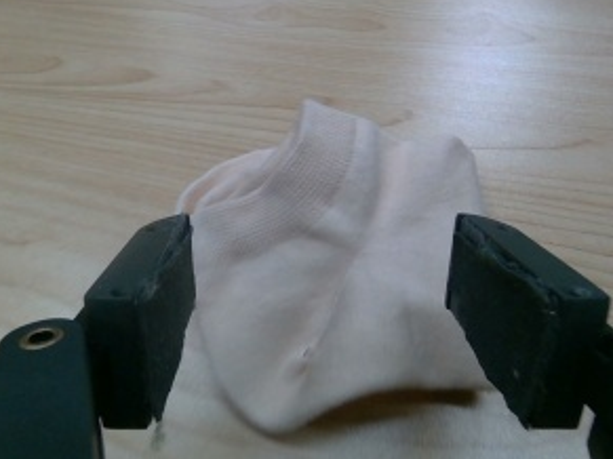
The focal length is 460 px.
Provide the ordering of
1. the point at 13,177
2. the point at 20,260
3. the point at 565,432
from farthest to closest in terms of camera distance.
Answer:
the point at 13,177 > the point at 20,260 > the point at 565,432

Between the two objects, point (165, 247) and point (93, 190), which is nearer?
point (165, 247)

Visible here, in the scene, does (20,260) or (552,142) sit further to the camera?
(552,142)

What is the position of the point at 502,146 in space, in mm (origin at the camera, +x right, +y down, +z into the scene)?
(73, -31, 174)

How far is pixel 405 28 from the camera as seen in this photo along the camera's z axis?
218 millimetres

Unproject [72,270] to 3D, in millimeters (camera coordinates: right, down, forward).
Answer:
(-78, 14, 150)

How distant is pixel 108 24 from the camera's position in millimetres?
231

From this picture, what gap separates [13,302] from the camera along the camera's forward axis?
0.473 ft

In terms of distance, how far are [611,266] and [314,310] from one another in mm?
93

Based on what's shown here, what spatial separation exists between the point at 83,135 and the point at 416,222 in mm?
139

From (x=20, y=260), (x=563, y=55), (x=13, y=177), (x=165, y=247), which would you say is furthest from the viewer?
(x=563, y=55)

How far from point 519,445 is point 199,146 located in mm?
144

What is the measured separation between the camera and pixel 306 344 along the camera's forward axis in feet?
0.44

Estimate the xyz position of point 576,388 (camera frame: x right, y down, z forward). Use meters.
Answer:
(0.041, 0.024, 0.071)

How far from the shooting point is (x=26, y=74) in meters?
0.21

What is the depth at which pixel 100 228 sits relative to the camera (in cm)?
15.9

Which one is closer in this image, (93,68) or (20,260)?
(20,260)

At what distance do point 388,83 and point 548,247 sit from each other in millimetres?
93

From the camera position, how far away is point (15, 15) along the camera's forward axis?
24.0 centimetres

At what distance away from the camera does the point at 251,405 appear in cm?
12.5

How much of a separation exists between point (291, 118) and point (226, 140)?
0.03 metres

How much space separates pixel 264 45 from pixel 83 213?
0.11 metres

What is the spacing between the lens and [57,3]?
246mm
